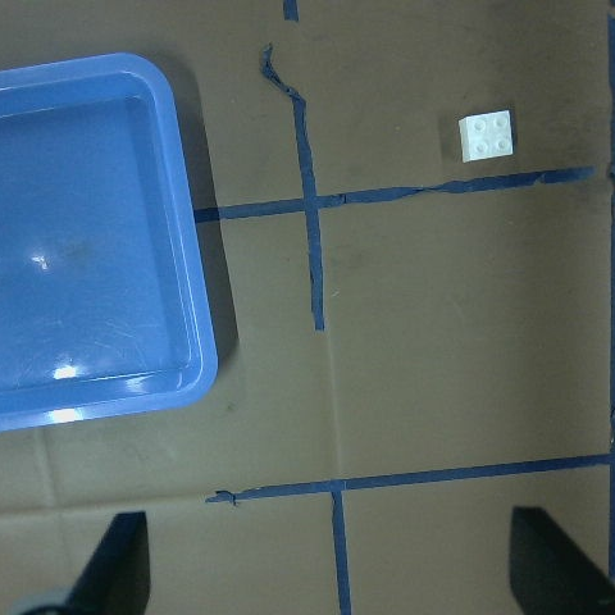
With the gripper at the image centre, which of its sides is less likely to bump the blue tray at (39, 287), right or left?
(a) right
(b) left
a
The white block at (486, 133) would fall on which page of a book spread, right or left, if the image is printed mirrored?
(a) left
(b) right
a
